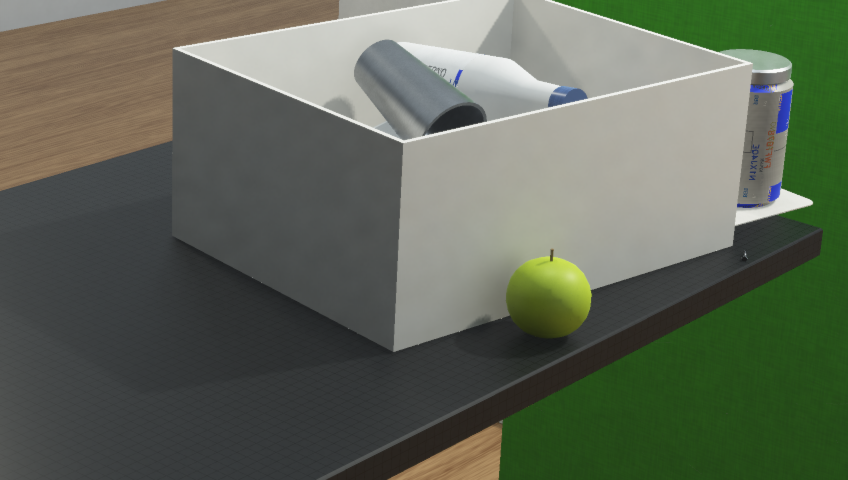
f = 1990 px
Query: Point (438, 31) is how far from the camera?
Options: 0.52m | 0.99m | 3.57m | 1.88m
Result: 1.88m
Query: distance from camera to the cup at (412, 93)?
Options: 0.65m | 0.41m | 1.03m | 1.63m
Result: 1.63m
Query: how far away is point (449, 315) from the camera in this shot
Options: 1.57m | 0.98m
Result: 1.57m
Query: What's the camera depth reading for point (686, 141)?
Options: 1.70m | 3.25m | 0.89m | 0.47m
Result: 1.70m
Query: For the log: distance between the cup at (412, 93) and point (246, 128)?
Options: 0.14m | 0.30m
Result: 0.14m
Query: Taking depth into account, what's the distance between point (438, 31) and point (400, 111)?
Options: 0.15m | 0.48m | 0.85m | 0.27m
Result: 0.27m
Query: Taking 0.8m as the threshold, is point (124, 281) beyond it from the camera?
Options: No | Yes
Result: Yes
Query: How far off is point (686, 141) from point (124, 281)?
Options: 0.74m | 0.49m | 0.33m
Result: 0.49m
